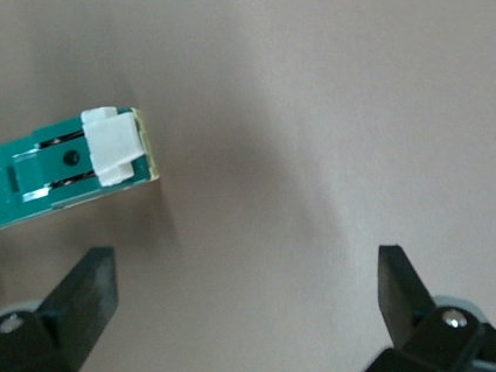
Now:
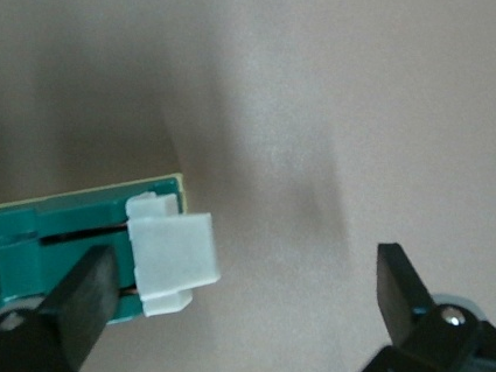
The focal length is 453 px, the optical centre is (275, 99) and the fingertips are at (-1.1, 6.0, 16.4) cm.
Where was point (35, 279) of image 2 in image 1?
[39, 178]
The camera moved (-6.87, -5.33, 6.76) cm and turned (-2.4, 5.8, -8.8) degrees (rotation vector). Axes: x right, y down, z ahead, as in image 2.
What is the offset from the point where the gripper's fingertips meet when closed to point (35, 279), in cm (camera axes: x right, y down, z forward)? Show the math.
Match in image 1: (39, 178)
Lens distortion: small
With the camera's turn undone = (39, 178) rotated by (2.4, -5.8, 8.8) degrees = (-30, 120)
Parallax in y = 120 - 279 = -159 px
Pixels from centre = 120 - 99 = 21 px
Depth = (focal length * move down - pixels from centre * move ahead) / parallax = (453 * (-5.33) - 21 * 6.76) / (-159) = (-2414.49 - 141.96) / (-159) = -2556.45 / (-159) = 16.1 cm
Right of the camera = (x - centre x) * depth / focal length = (35 - 275) * 16.1 / 453 = -8.5 cm
Down from the camera = (y - centre y) * depth / focal length = (279 - 99) * 16.1 / 453 = 6.4 cm
Offset = (right, down, depth) - fingertips = (-8.5, 6.4, 16.1) - (-1.1, 6.0, 16.4) = (-7.4, 0.4, -0.3) cm
Would the fingertips close on that exact spot? no
